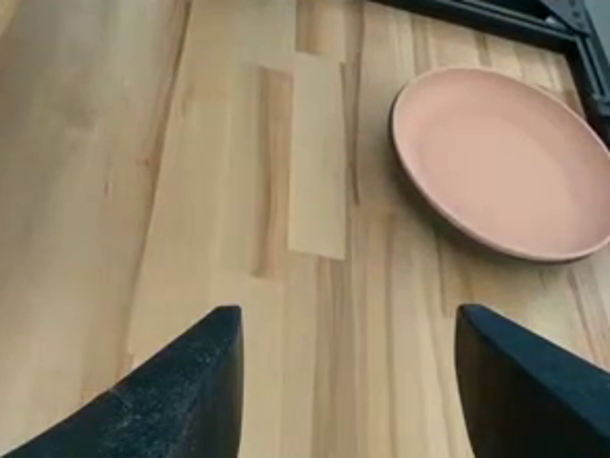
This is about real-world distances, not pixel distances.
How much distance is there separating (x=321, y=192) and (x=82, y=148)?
17.1 centimetres

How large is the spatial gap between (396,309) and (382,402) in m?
0.07

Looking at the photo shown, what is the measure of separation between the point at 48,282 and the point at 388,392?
0.21 m

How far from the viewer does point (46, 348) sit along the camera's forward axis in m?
0.37

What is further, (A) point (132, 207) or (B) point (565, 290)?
(B) point (565, 290)

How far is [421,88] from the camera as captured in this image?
560mm

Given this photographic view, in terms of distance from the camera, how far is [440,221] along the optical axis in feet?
1.69

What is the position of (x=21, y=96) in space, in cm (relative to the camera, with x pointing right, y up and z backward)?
(-19.7, 9.2, -46.1)

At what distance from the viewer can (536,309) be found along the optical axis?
0.49m

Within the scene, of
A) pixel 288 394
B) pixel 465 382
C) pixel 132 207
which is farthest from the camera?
pixel 132 207

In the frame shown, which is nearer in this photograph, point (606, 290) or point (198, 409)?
point (198, 409)

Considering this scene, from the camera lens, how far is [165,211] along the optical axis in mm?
445

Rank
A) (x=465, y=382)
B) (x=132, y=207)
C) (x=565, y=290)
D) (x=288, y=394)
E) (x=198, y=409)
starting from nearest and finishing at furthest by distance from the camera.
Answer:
(x=198, y=409), (x=465, y=382), (x=288, y=394), (x=132, y=207), (x=565, y=290)

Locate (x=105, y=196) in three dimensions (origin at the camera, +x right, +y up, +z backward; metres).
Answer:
(-0.130, 0.021, -0.437)

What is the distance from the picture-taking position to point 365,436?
1.308 ft

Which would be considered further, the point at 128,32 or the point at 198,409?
the point at 128,32

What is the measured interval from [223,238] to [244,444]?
136 millimetres

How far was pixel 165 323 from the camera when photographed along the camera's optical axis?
0.40m

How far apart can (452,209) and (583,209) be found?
114 millimetres

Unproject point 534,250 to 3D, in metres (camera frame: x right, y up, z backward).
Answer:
(0.165, -0.016, -0.491)

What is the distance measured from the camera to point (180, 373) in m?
0.08

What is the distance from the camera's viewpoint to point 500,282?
499 millimetres

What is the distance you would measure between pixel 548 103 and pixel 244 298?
0.34 meters
